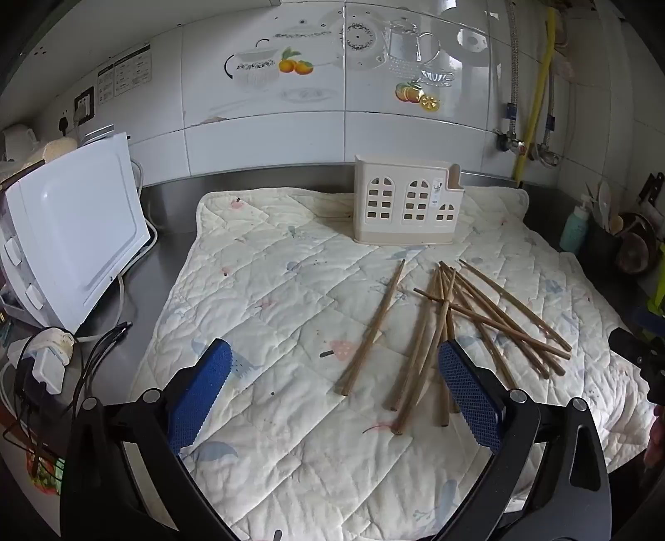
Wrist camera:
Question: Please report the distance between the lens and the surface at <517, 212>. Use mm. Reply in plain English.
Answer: From where the picture was taken, the surface at <517, 212> is about 541 mm away.

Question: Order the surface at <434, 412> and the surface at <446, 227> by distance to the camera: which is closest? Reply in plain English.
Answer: Of the surface at <434, 412> and the surface at <446, 227>, the lower depth value goes to the surface at <434, 412>.

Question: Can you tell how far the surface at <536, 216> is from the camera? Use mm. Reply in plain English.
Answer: The picture puts the surface at <536, 216> at a depth of 562 mm.

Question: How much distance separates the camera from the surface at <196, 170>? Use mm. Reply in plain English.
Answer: Looking through the camera, the surface at <196, 170> is about 459 mm away.

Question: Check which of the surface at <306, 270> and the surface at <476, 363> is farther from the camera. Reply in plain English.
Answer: Between the surface at <306, 270> and the surface at <476, 363>, the more distant from the lens is the surface at <306, 270>.

